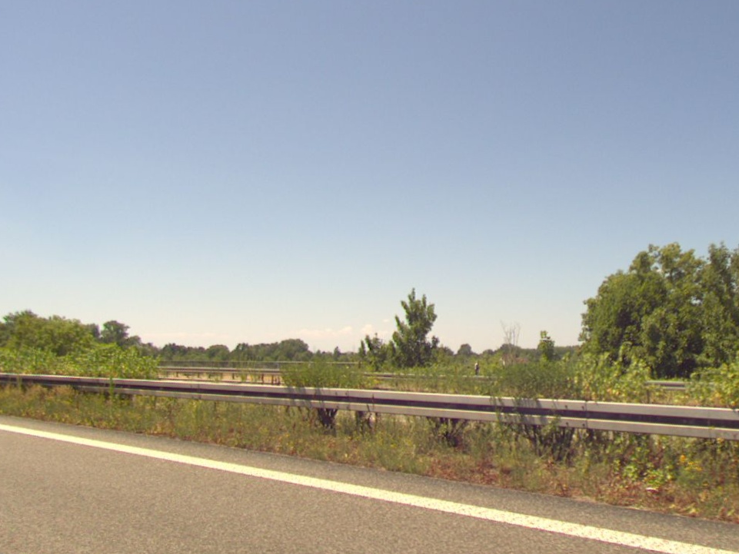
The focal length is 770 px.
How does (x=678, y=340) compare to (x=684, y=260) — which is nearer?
(x=678, y=340)

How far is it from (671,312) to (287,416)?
2581 centimetres

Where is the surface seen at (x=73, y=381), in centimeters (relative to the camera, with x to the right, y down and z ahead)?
(-655, 231, 1783)

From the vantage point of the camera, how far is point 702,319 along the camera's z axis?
115 feet

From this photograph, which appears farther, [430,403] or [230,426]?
[230,426]

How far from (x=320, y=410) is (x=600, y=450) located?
4.87 meters

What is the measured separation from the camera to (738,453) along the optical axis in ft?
23.7

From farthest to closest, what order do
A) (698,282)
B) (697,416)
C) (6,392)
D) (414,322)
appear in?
(414,322) > (698,282) > (6,392) > (697,416)

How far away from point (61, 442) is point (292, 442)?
11.9 ft

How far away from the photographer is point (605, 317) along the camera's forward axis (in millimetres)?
35614

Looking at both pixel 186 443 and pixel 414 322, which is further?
pixel 414 322

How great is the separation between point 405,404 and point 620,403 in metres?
3.09

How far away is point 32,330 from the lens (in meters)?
80.3

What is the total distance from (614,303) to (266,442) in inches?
1083

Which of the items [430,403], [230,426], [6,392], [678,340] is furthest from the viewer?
[678,340]

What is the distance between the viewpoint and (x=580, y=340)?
40521 millimetres

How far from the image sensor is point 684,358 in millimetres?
31890

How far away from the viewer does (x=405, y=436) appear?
34.7 ft

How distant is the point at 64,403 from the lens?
17.0m

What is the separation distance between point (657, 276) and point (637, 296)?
1445 mm

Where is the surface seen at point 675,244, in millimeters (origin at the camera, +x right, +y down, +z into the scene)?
(15871, -1675, 38567)

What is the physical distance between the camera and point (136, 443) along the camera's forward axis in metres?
11.7

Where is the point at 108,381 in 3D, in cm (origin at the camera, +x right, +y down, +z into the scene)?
(-539, 215, 1659)
